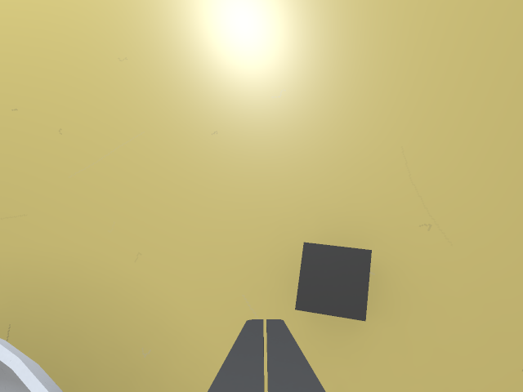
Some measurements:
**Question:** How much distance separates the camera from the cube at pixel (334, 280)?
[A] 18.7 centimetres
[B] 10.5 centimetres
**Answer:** B

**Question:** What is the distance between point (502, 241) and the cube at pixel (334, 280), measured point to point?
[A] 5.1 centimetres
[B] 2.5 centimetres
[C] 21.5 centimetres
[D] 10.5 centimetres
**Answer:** A

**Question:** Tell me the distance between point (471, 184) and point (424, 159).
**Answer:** 1.5 centimetres.

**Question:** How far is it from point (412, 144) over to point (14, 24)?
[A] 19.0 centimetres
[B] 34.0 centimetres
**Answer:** A

